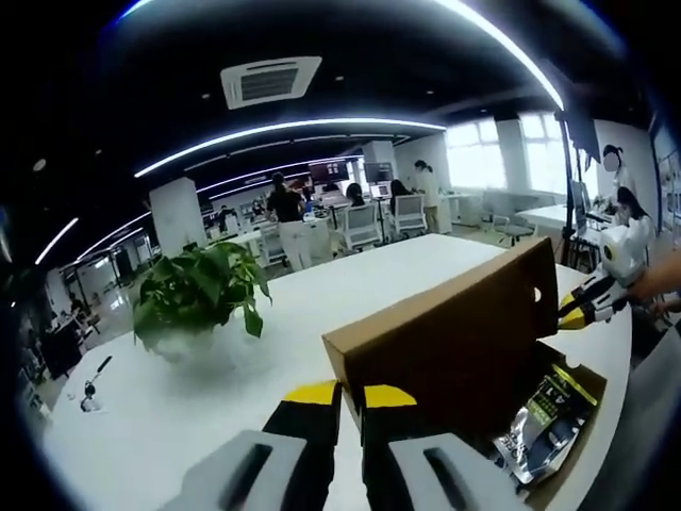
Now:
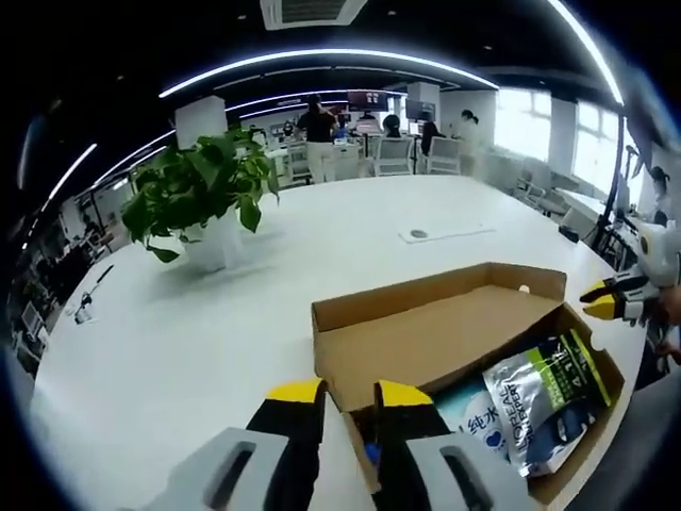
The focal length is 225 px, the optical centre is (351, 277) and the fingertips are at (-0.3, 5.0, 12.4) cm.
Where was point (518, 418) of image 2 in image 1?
[513, 444]
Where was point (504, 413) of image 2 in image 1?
[500, 443]
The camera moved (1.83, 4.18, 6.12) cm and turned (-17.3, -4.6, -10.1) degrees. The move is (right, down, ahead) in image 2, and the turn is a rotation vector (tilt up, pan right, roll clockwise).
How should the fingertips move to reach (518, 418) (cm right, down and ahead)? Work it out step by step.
In image 1: (513, 444)
Lens distortion: too large to triangulate
Depth by eye ≈ 12.3 cm
Right of the camera ≈ 14.5 cm
Down from the camera ≈ 12.1 cm
Offset = (right, down, depth) − fingertips = (14.5, 12.1, 12.3) − (-0.3, 5.0, 12.4) = (14.8, 7.1, -0.1) cm
Between the fingers? no
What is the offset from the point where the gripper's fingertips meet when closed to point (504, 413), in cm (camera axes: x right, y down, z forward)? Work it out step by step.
In image 1: (500, 443)
Lens distortion: too large to triangulate
Depth by eye ≈ 13.2 cm
Right of the camera ≈ 13.2 cm
Down from the camera ≈ 11.6 cm
Offset = (right, down, depth) − fingertips = (13.2, 11.6, 13.2) − (-0.3, 5.0, 12.4) = (13.5, 6.6, 0.8) cm
Between the fingers? no
